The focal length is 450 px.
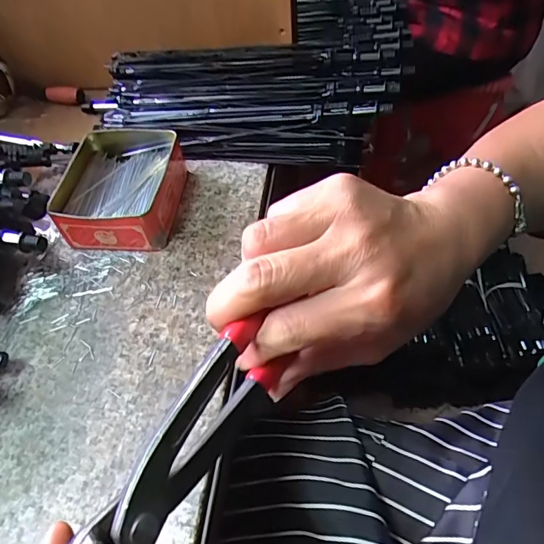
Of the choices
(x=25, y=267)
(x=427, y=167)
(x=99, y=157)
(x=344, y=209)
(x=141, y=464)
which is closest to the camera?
(x=141, y=464)

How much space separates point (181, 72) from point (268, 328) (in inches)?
15.83

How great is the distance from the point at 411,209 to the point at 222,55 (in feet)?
1.166

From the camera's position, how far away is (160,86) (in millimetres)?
505

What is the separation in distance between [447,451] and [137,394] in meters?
0.301

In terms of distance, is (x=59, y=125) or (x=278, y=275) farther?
(x=59, y=125)

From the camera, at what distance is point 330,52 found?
46.4 cm

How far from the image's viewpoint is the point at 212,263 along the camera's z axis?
0.404 metres

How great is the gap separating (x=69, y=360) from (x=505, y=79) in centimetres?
115.0

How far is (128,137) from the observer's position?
45.5 centimetres

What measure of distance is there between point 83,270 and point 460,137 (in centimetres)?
127.0

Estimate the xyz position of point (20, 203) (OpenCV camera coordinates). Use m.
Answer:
(-0.210, -0.057, 0.375)

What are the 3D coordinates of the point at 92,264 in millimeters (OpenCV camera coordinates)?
(-165, -7, 412)

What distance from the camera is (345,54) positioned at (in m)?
0.466

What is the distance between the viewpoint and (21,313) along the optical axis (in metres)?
0.387

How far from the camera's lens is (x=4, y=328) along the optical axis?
0.380 m

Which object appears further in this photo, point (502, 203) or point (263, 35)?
point (263, 35)

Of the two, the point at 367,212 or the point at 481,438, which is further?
the point at 481,438

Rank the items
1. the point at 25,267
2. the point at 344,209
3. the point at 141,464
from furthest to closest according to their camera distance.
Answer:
1. the point at 25,267
2. the point at 344,209
3. the point at 141,464

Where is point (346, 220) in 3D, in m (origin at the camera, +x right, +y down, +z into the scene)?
(0.031, -0.021, 0.186)

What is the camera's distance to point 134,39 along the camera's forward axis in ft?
2.024

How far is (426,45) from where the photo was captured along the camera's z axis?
84.0 cm

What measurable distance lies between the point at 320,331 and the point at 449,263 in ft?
0.256
